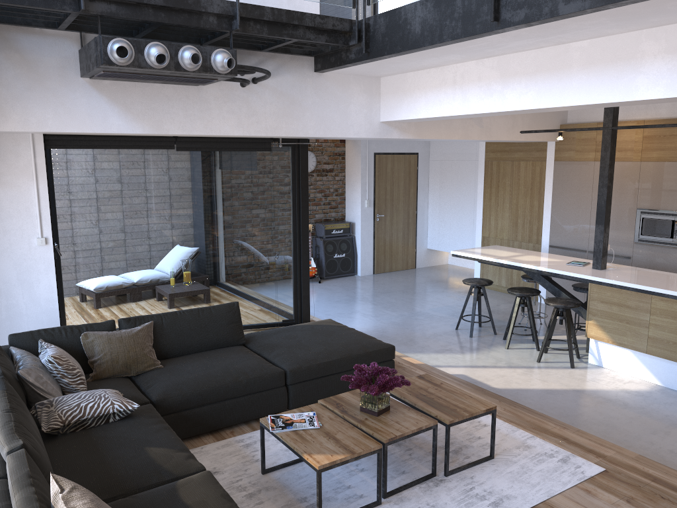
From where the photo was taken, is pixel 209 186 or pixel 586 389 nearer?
pixel 586 389

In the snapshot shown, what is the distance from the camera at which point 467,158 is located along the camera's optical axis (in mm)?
9974

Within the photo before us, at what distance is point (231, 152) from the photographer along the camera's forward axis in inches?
241

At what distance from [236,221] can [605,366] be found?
13.2 ft

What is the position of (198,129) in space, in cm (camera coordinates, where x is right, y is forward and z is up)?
(-122, 510, 116)

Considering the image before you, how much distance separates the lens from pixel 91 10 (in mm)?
3899

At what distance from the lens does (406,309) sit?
26.2ft

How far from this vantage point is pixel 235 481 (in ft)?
11.1

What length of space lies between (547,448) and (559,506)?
64cm

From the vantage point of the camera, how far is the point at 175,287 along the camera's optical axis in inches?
243

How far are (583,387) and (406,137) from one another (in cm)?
310

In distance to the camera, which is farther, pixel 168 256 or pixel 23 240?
pixel 168 256

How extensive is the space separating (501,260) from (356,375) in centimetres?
371

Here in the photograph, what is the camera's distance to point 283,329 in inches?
203

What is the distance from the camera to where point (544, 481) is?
11.1 feet

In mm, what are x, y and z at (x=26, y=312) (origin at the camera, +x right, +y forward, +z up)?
(-2619, 4925, -416)

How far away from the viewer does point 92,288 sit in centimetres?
594

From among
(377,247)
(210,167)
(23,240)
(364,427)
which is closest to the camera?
(364,427)

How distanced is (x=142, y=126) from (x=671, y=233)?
5.84 metres

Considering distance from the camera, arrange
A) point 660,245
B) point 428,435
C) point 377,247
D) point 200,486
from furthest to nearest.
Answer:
point 377,247 > point 660,245 > point 428,435 > point 200,486

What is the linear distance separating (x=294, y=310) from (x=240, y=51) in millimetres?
2799

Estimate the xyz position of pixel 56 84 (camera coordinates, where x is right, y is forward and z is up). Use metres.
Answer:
(-2.14, 4.45, 1.35)

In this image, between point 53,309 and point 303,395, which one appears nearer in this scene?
point 303,395
